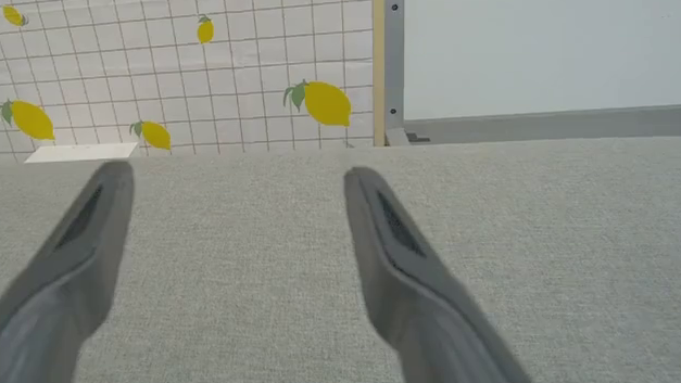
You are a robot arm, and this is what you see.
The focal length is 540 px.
- Is the camera more than 0.4 meters away from the spot at pixel column 201, row 11?
(A) Yes (B) No
- A
- depth of the spot at pixel column 432, row 120
(A) 1.207 meters (B) 0.359 meters (C) 2.213 meters (D) 0.659 meters
- A
- I'm trying to figure out how much farther back the spot at pixel column 226, row 56 is than the spot at pixel column 502, row 297. Any idea?
(A) 0.394 meters (B) 0.619 meters
- B
- Am I right that the spot at pixel column 522, row 114 is closer to the camera than the spot at pixel column 242, row 340, or not?
(A) Yes (B) No
- B
- distance from camera to the spot at pixel column 184, row 315?
(A) 0.610 meters (B) 1.277 meters (C) 2.675 meters (D) 0.291 meters
- D
- What is the Euclidean distance between the spot at pixel column 201, row 11 and the spot at pixel column 226, row 56?
(A) 0.092 meters (B) 0.145 meters
- A
- What's the straight distance from the spot at pixel column 522, row 114 over to the spot at pixel column 432, row 120?
(A) 0.177 meters (B) 0.118 meters (C) 0.265 meters (D) 0.398 meters
- A
